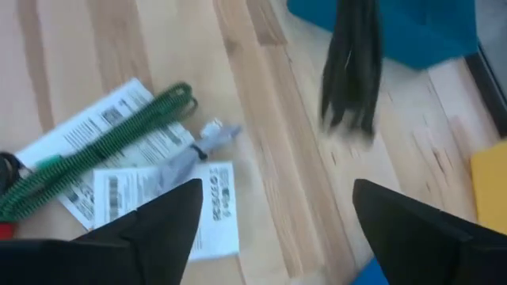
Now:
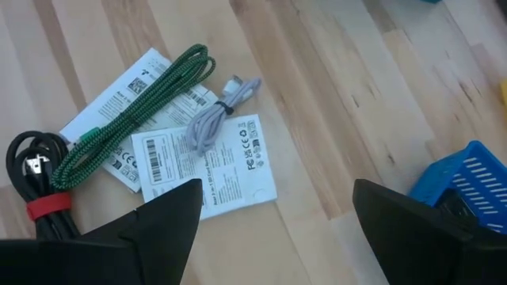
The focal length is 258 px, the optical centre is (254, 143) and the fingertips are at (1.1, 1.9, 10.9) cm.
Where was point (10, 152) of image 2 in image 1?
out of view
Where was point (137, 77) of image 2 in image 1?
[113, 106]
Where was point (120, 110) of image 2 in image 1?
[88, 138]
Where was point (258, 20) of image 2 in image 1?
[249, 64]
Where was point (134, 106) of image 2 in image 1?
[104, 136]
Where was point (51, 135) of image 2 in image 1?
[5, 154]
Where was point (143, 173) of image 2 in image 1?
[99, 213]
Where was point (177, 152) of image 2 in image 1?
[141, 193]
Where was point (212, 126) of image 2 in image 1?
[184, 168]
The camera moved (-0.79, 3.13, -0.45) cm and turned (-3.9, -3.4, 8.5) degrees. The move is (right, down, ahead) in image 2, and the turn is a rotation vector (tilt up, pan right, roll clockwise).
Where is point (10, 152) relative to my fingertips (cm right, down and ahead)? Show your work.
Same point in image 1: out of view, so can't triangulate
Depth by eye ≈ 20.7 cm
Right of the camera ≈ -19.8 cm
Down from the camera ≈ 0.7 cm
From the fingertips = (right, down, depth) − fingertips = (-19.8, 0.7, 20.7) − (1.1, 1.9, 10.9) = (-20.9, -1.2, 9.8) cm
Between the fingers? no
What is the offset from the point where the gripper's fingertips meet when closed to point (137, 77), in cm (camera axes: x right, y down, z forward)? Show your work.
Same point in image 1: (113, 106)
Lens distortion: small
Corrected for the turn = (113, 106) rotated by (3.9, 3.4, -8.5) degrees = (126, 109)
Shift in y = 109 − 77 = 32 px
Pixels from centre = 109 − 143 = -34 px
Depth = (focal length × move down − pixels from centre × move ahead) ÷ shift = (258 × 3.13 − (-34) × (-0.45)) ÷ 32 = (807.54 − 15.3) ÷ 32 = 792.24 ÷ 32 = 24.8 cm
Right of the camera ≈ -11.4 cm
Down from the camera ≈ -6.5 cm
From the fingertips = (right, down, depth) − fingertips = (-11.4, -6.5, 24.8) − (1.1, 1.9, 10.9) = (-12.5, -8.4, 13.9) cm
Between the fingers? no
